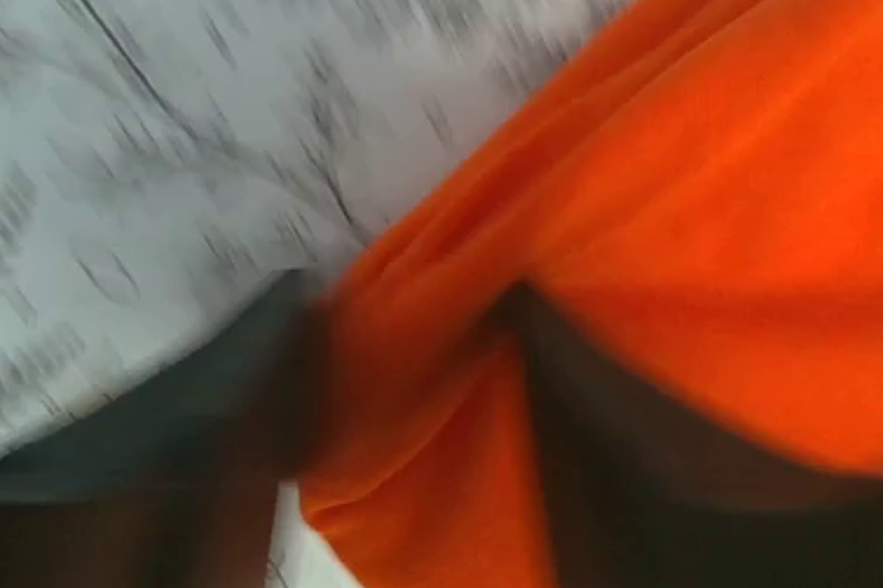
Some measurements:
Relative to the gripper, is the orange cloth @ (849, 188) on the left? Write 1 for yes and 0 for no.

0

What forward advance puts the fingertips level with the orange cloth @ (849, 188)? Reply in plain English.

The along-axis distance from the fingertips to the orange cloth @ (849, 188) works out to 1.3 cm.

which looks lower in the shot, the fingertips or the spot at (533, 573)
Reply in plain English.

The spot at (533, 573) is lower in the shot.

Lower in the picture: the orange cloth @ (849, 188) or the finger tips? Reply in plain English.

In the picture, the finger tips appear lower than the orange cloth @ (849, 188).

